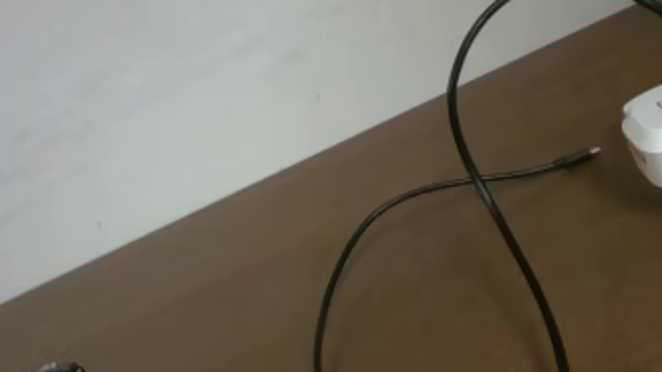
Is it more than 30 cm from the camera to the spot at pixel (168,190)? Yes.
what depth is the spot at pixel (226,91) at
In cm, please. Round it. 62 cm.
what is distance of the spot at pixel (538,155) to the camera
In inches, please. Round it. 18 in.
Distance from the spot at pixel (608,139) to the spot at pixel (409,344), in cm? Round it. 19 cm.
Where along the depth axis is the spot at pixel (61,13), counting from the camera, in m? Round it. 0.59 m.
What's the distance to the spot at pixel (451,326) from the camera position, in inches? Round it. 14 in.
